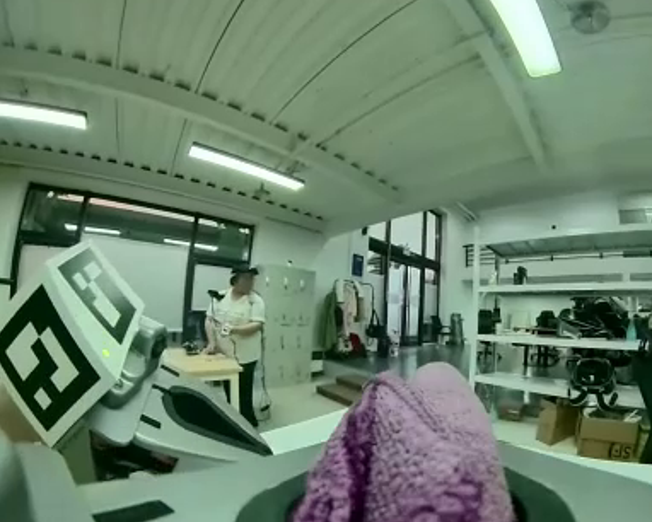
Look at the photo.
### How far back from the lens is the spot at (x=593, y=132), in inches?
The camera is 55.7 inches from the spot at (x=593, y=132).

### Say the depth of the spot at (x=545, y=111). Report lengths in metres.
About 1.507 metres from the camera.

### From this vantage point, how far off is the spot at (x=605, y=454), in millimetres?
684 millimetres or so.

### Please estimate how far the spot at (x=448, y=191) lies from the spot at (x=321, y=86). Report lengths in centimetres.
Roughly 185.7 centimetres in a straight line.

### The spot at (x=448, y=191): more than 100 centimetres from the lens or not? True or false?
true

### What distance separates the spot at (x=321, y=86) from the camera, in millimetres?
Around 1938 millimetres.

